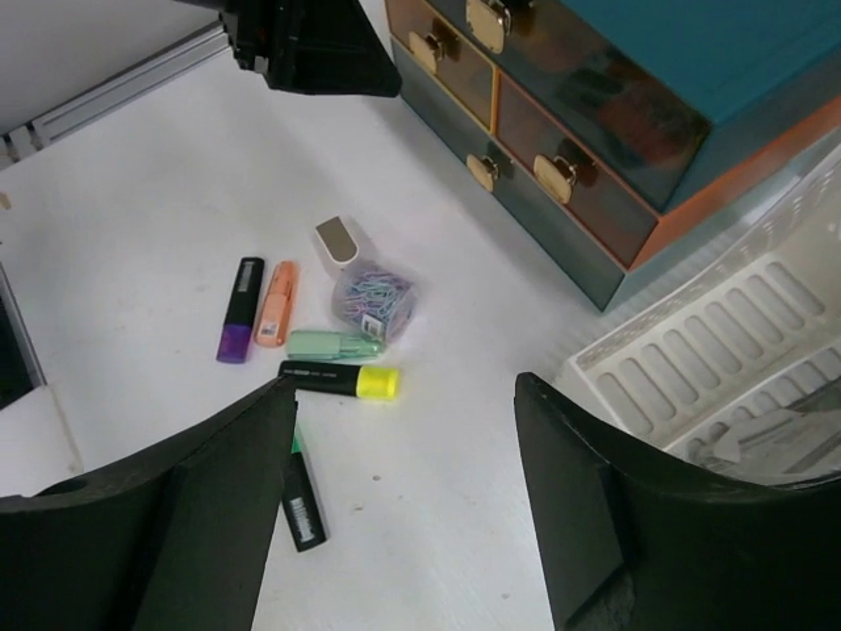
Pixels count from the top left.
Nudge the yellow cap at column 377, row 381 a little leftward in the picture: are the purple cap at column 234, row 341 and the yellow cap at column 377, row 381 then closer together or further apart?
Closer together.
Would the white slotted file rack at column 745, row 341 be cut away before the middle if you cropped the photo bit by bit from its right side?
Yes.
